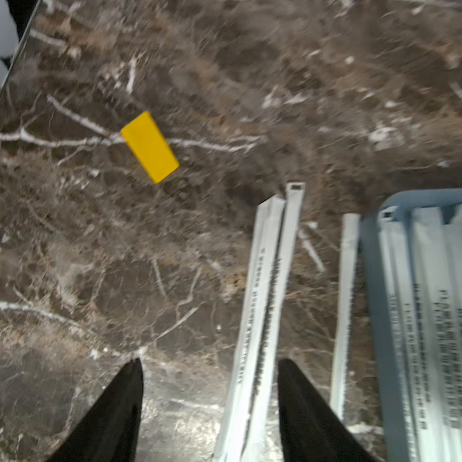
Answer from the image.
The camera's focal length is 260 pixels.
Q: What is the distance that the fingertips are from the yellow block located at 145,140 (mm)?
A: ~194 millimetres
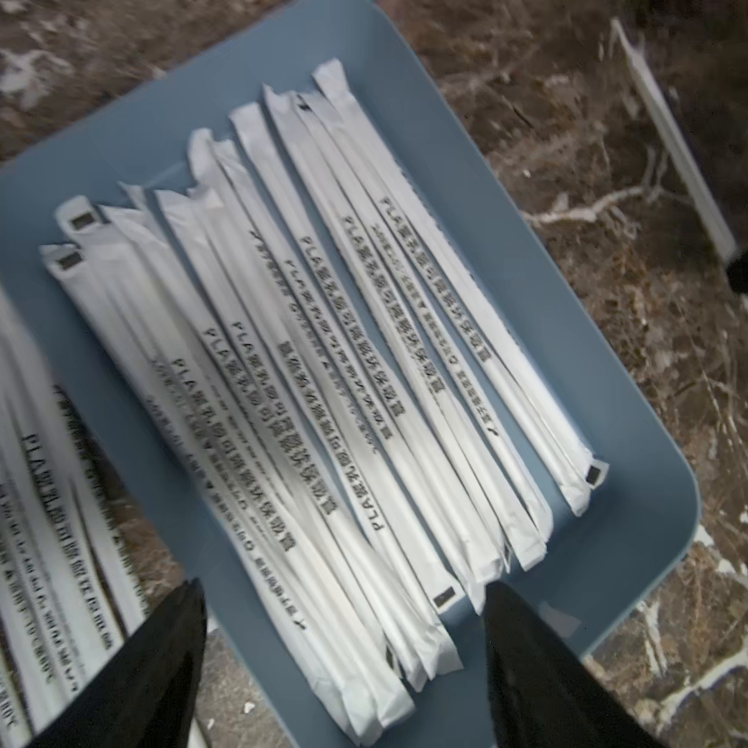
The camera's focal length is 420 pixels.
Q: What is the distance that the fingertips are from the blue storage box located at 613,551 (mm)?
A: ~160 millimetres
